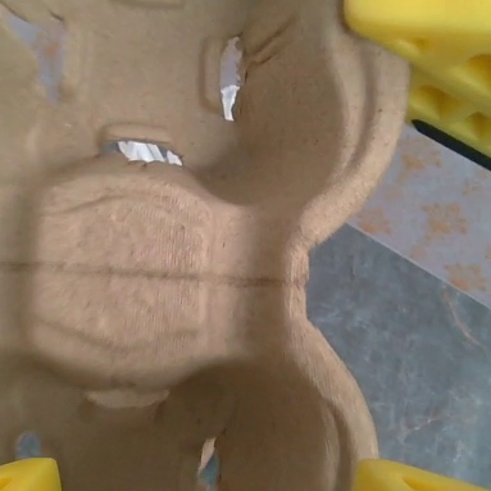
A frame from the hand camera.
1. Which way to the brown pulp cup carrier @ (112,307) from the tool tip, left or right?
Left
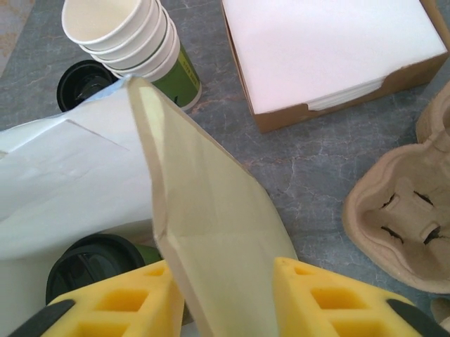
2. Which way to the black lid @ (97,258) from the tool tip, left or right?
Left
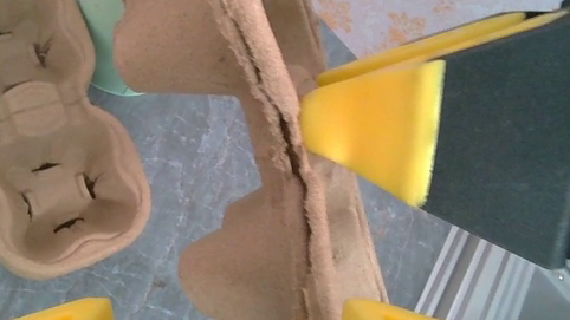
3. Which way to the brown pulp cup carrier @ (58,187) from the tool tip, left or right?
Left
